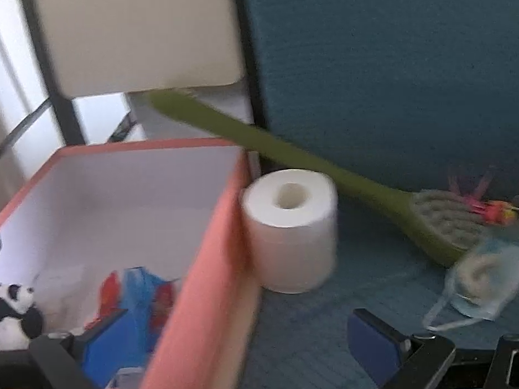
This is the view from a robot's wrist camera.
Let me know the length of the toilet paper roll at pixel x=290, y=229.
[A] 5.4 in
[B] 2.6 in
=> A
the depth at the toilet paper roll at pixel x=290, y=229?
[A] 58.5 in
[B] 7.9 in
[C] 15.4 in
[D] 30.0 in
=> C
Could a parallel gripper set to 2 in close around the toilet paper roll at pixel x=290, y=229?
[A] No
[B] Yes
=> A
Which object, the face mask at pixel x=478, y=282 or the green long-handled brush at pixel x=357, y=193, has more distance to the camera?
[A] the green long-handled brush
[B] the face mask
=> A
I need the actual distance from the face mask at pixel x=478, y=282 to the toilet paper roll at pixel x=290, y=229, not the on-screen one.
[A] 5.7 in
[B] 2.6 in
[C] 8.3 in
[D] 3.9 in
=> C
